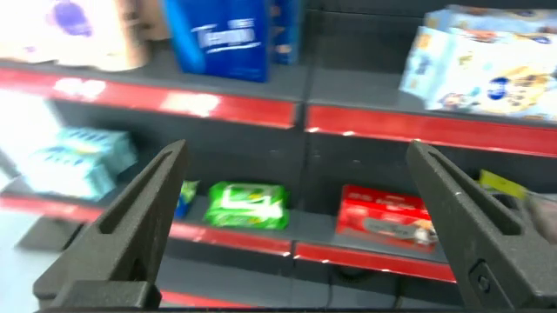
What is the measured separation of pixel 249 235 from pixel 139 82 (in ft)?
1.36

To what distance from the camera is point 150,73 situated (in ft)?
1.60

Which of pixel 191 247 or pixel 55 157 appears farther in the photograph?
pixel 191 247

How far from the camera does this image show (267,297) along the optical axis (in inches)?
36.61

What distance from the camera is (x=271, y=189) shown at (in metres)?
0.73

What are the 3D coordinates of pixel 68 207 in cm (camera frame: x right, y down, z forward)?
(-56.0, 13.0, 75.5)

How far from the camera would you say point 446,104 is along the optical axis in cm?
41.3

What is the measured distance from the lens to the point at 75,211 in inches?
29.70

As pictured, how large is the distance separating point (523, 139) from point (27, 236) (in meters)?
1.62

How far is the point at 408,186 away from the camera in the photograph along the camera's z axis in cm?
83.2

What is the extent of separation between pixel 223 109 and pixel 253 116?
0.05 m

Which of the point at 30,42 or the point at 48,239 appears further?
the point at 48,239

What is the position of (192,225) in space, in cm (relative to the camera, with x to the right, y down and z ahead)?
(-21.2, 16.6, 70.5)

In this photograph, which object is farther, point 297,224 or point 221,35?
point 297,224

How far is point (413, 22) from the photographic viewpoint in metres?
0.59

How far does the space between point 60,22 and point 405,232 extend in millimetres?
784

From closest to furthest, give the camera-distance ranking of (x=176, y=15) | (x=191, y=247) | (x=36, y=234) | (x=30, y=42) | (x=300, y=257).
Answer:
(x=176, y=15)
(x=30, y=42)
(x=300, y=257)
(x=191, y=247)
(x=36, y=234)

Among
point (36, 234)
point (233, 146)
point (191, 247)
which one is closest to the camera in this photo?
point (233, 146)

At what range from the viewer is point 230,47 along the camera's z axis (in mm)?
445

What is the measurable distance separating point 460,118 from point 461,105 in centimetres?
2.0

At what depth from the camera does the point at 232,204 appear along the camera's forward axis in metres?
0.69

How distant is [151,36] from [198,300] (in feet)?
2.55

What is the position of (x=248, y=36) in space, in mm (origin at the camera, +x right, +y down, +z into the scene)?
(-44, -184, 426)
